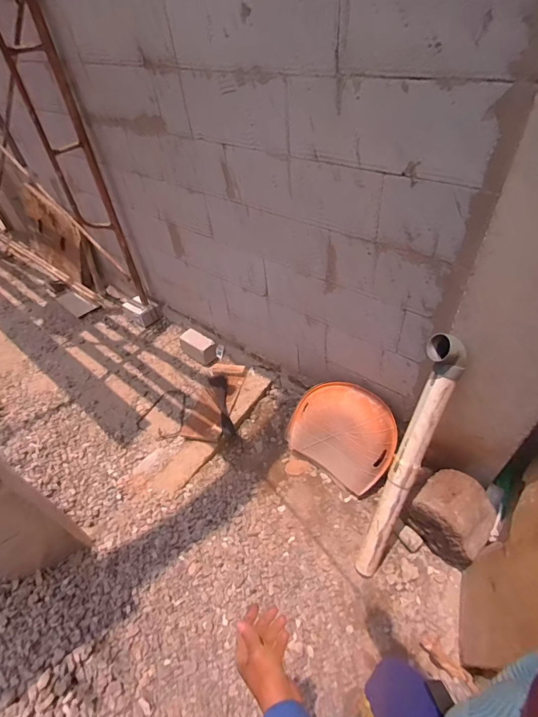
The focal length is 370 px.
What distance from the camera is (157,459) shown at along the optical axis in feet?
5.90

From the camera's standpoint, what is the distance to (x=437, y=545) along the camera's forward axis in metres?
1.31

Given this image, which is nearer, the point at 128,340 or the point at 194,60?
the point at 194,60

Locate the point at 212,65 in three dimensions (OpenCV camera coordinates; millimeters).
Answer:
(-166, -862, 1085)

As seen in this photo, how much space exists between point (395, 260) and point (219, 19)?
80.2 centimetres

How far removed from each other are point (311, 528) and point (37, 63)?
7.600ft

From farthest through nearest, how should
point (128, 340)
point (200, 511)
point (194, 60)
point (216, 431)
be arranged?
point (128, 340)
point (216, 431)
point (200, 511)
point (194, 60)

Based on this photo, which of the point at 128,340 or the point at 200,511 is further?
the point at 128,340

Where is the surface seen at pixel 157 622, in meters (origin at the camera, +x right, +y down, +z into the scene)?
(-0.338, 0.799, 1.113)

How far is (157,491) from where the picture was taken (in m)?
1.64

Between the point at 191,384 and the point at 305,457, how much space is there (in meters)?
0.80

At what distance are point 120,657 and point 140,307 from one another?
1.92m

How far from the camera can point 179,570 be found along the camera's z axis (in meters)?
1.25

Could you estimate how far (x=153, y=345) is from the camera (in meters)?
2.36

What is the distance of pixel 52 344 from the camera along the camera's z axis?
2.45 m

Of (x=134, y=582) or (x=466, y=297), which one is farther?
(x=134, y=582)

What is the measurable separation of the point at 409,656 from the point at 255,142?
5.495ft

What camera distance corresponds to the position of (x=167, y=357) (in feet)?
7.42

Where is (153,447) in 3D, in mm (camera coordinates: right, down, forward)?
(-578, 448, 1850)

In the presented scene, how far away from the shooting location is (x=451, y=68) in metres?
0.72

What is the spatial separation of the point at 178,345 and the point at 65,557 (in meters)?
1.34

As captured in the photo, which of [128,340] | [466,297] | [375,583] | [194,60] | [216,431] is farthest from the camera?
[128,340]

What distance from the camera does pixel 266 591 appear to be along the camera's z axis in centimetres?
122.8
